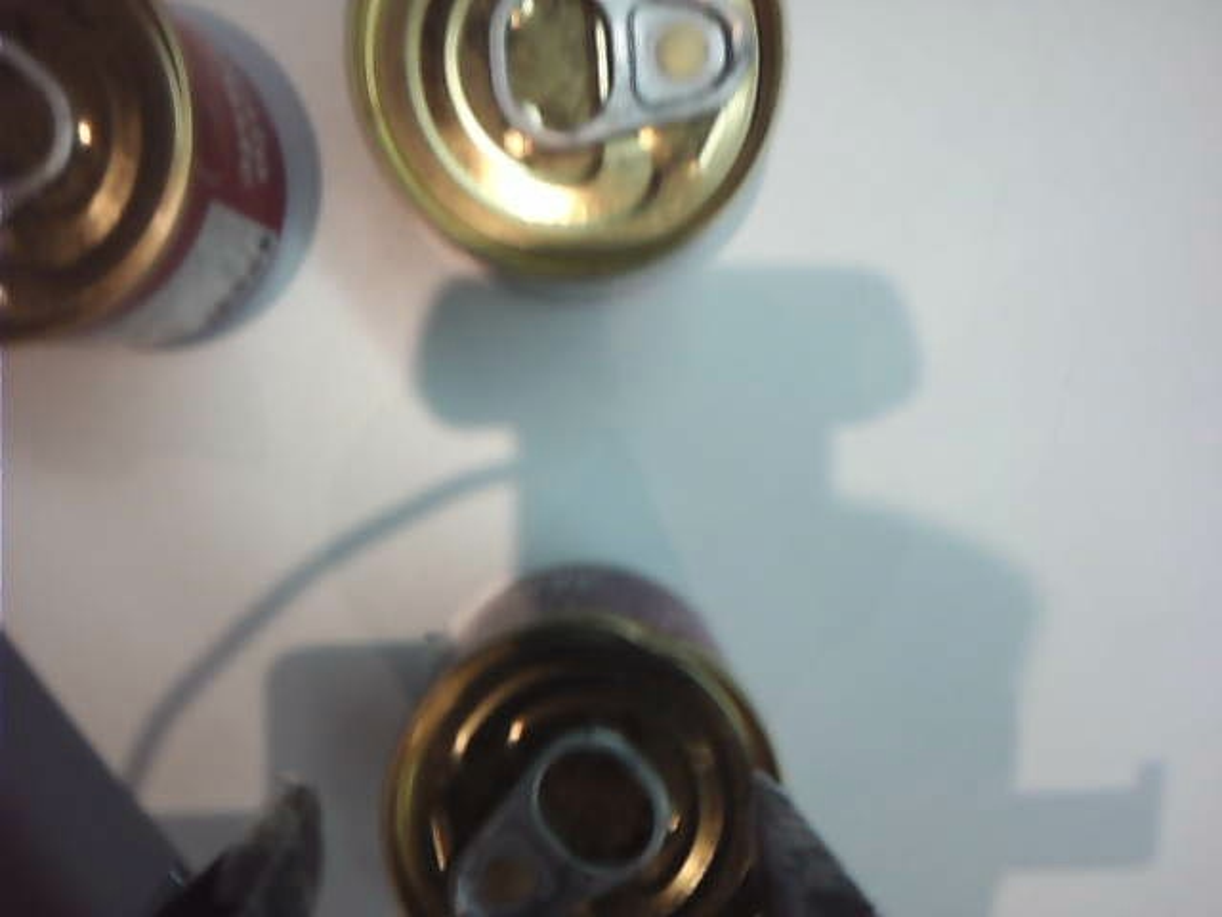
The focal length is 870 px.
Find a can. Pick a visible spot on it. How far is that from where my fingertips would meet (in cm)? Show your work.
Where the fingertips would meet: pixel (540, 794), depth ≈ 9.6 cm
Can: pixel (569, 138), depth ≈ 10.8 cm
Forward = object depth − fingertip depth = 10.8 − 9.6 = 1.2 cm
Right of the fingertips ≈ 0.2 cm
Down from the fingertips ≈ -7.7 cm
Straight-line distance = √(forward² + right² + down²) = √(1.2² + 0.2² + (-7.7)²) = 7.8 cm
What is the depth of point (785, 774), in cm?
15.8
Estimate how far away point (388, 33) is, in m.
0.11
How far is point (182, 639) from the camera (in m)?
0.15
